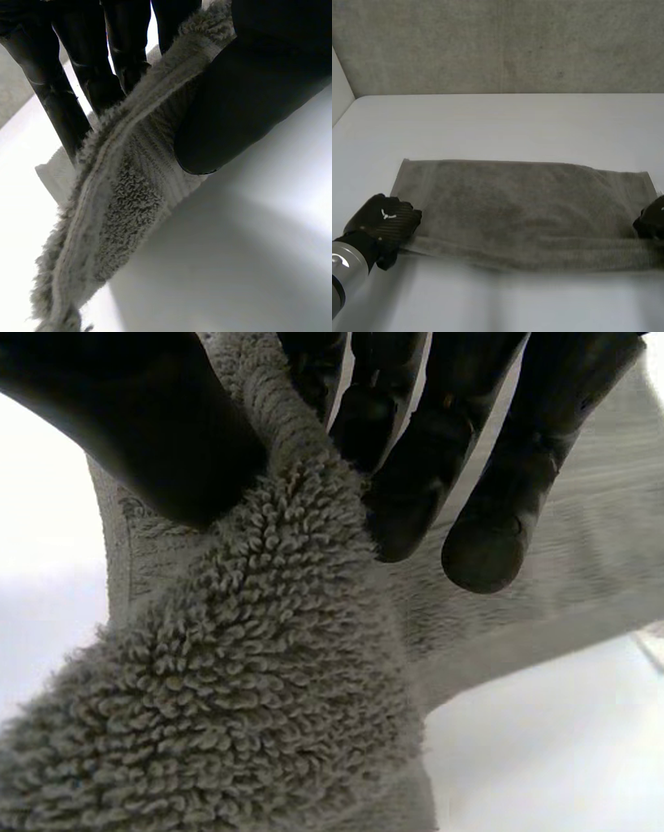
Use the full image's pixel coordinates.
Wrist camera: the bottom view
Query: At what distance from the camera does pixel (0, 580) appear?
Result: 21.1 centimetres.
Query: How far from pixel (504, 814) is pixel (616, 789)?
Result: 6.0 centimetres.
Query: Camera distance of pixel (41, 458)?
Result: 22.1 centimetres.
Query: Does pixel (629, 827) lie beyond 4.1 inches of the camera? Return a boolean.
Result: True
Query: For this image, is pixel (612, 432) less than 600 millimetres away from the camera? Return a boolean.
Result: True
